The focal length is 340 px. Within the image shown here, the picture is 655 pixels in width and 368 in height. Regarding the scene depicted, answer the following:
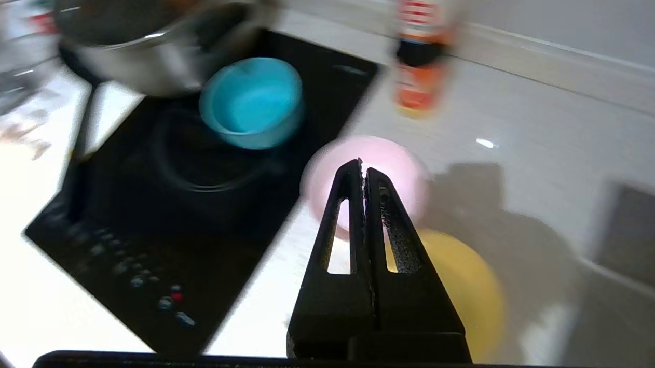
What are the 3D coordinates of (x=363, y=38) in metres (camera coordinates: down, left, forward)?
(-0.203, -0.050, 0.472)

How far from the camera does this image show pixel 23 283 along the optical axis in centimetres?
40.8

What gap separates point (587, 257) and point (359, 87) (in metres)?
0.307

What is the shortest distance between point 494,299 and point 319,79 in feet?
1.081

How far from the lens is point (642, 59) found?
36.3 centimetres

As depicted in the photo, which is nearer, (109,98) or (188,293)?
(188,293)

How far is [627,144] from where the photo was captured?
35.5cm

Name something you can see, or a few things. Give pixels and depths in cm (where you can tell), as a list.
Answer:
- bottle (419, 59): 33.9 cm
- pink bowl (367, 162)
- pot (150, 44): 37.1 cm

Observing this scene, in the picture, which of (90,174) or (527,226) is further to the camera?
(90,174)

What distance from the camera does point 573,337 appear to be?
294mm

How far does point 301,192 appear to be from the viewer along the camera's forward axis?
0.393 meters

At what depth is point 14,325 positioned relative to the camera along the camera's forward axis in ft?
1.275

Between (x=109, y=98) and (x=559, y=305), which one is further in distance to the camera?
(x=109, y=98)

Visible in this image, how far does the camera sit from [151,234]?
0.405 metres

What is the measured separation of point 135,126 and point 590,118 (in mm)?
573

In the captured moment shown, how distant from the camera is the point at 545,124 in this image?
37.9cm

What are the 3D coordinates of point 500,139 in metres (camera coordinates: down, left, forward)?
(-0.051, -0.195, 0.380)
